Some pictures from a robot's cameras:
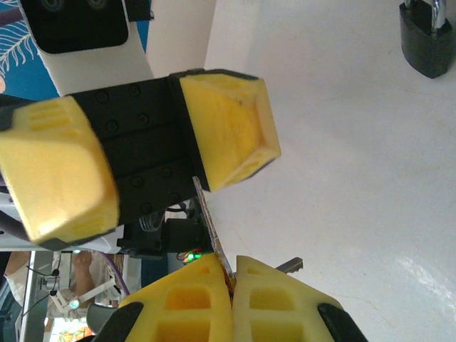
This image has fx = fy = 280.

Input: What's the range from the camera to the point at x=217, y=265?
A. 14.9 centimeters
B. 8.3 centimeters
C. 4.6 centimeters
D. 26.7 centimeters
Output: B. 8.3 centimeters
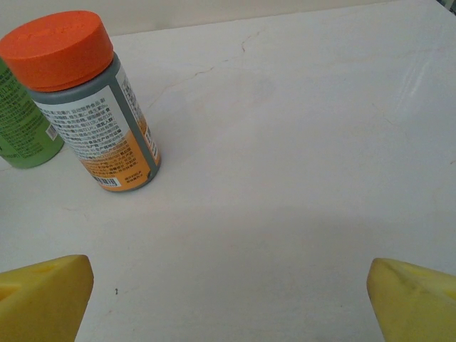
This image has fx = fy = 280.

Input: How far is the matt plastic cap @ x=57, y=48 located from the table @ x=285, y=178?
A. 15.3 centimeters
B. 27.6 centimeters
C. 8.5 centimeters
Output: A. 15.3 centimeters
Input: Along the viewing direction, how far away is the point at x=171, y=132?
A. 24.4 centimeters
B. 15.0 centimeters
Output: A. 24.4 centimeters
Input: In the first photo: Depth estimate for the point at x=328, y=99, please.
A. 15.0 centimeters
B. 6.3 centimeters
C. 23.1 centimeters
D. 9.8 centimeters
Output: C. 23.1 centimeters
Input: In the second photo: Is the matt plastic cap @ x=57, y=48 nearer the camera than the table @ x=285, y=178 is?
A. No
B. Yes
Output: B. Yes
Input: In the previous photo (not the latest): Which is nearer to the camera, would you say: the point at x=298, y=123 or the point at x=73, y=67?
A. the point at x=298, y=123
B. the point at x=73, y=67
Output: B. the point at x=73, y=67
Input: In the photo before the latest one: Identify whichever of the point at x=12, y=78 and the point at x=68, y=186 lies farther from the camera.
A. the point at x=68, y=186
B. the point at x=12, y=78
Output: B. the point at x=12, y=78
